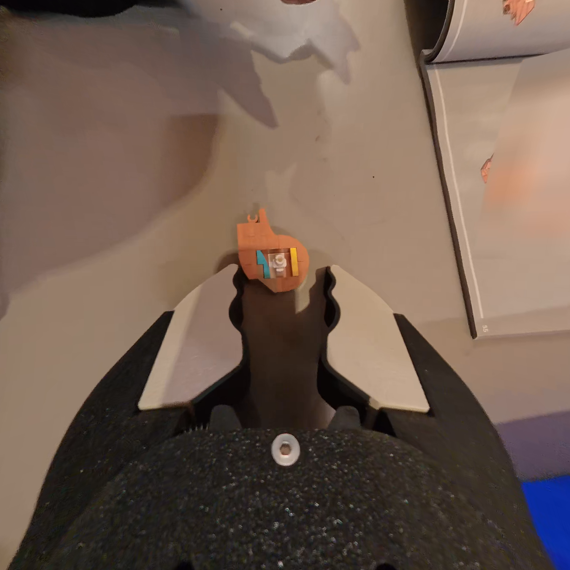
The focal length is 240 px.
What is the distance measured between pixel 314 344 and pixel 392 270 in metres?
0.066

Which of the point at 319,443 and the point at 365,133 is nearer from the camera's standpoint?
the point at 319,443

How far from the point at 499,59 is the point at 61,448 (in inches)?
11.70

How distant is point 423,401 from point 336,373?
0.076ft

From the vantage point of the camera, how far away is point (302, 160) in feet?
0.524

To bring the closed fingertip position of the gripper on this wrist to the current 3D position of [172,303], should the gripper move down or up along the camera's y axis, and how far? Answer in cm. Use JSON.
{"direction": "down", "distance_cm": 2.1}

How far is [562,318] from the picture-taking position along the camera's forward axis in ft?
0.459

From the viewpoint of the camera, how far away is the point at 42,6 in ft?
0.566

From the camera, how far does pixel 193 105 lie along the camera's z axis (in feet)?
0.546

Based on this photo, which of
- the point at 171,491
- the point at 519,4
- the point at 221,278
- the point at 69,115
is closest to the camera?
the point at 171,491

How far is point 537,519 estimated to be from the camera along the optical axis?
0.105m

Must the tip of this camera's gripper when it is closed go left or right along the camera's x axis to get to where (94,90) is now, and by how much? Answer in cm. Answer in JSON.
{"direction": "left", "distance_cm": 13.4}

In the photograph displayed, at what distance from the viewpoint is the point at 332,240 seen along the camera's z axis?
151 millimetres

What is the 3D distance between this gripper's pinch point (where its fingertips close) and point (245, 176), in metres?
0.069

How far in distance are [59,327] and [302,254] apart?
0.150 meters

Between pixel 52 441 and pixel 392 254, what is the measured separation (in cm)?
22.3

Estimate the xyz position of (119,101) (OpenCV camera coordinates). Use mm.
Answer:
(-115, -128, 167)

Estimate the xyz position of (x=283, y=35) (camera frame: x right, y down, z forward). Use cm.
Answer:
(-0.1, -18.3, 17.5)

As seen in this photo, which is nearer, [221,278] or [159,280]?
[221,278]

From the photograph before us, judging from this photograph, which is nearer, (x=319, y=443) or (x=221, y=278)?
(x=319, y=443)

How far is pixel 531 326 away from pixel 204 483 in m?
0.185

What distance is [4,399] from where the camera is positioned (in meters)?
0.136

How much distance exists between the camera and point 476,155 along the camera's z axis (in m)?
0.156

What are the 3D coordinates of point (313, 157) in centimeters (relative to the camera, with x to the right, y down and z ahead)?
(1.9, -8.5, 16.0)

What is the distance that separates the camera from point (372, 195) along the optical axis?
6.13 inches

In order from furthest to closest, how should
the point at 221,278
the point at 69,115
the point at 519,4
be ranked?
the point at 69,115
the point at 519,4
the point at 221,278

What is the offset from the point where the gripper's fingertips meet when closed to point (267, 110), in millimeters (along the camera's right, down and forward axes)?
(-12, -111, 22)
